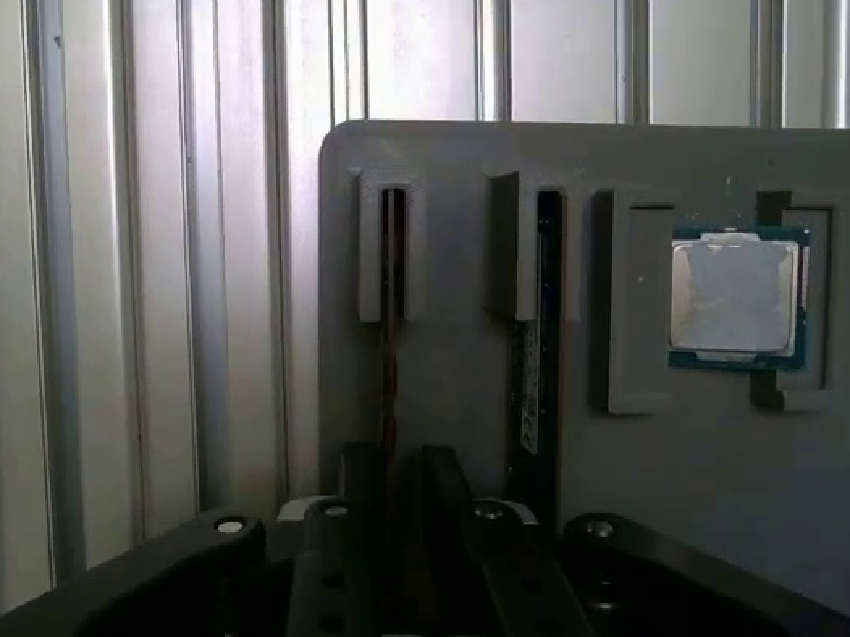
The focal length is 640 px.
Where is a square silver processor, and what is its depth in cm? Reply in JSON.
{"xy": [736, 280], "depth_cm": 16.1}
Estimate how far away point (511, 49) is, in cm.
17.0
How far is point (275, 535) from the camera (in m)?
0.111
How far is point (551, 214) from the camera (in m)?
0.148
